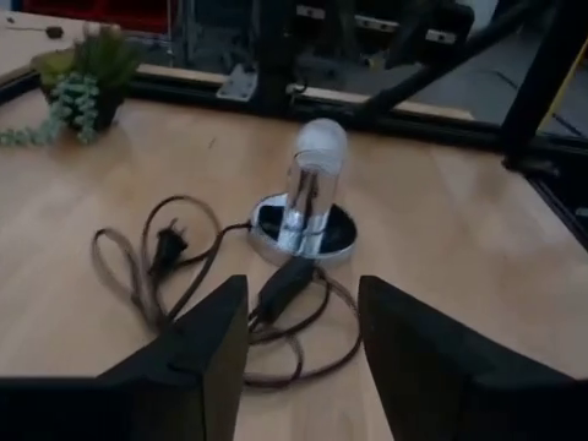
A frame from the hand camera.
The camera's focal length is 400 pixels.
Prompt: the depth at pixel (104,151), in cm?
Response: 44.7

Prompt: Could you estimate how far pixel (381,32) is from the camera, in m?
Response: 0.405

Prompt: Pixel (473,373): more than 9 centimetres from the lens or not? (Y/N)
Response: N

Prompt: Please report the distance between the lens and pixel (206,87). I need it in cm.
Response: 60.4

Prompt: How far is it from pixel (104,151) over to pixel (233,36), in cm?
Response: 320.7

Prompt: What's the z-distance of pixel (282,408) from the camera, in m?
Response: 0.224

